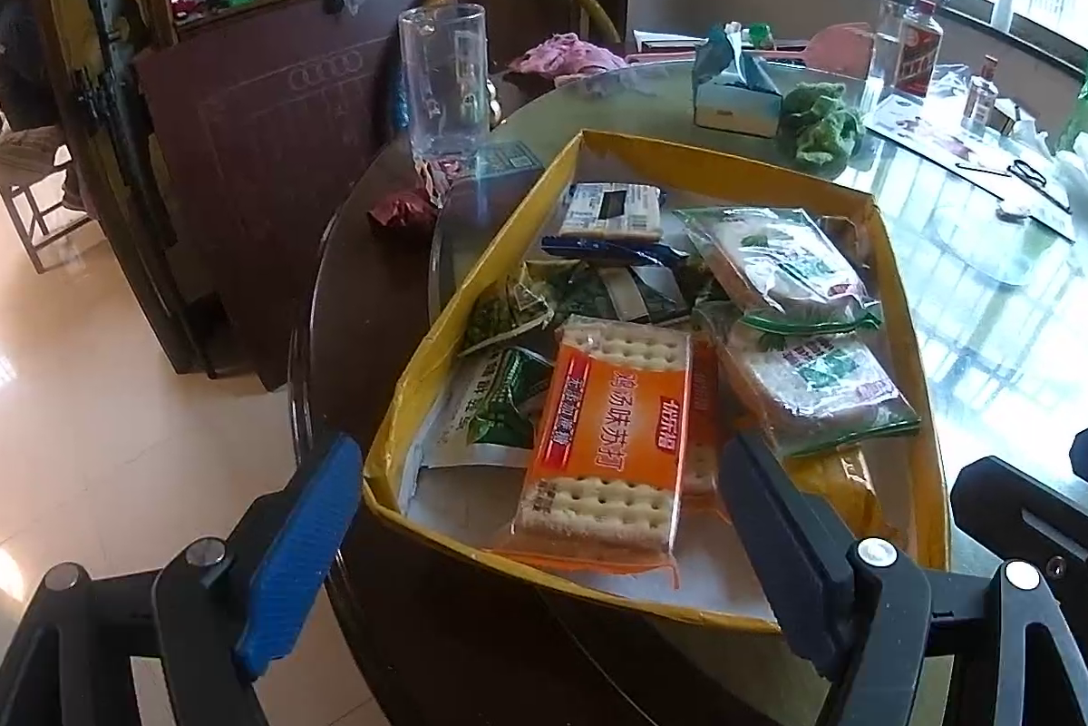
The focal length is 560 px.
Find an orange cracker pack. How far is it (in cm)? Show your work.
Location: (605, 475)
Endpoints: (538, 438), (682, 456)
Apparent size = sqrt((682 - 538)**2 + (456 - 438)**2) = 145 px
Physical size ~ 5.3 cm
Depth = focal length * physical size / apparent size = 560 * 5.3 / 145 = 20.5 cm
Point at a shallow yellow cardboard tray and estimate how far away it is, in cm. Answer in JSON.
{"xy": [681, 167], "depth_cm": 39.6}
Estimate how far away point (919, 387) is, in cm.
21.9
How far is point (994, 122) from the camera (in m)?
0.67
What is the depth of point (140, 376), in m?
1.25
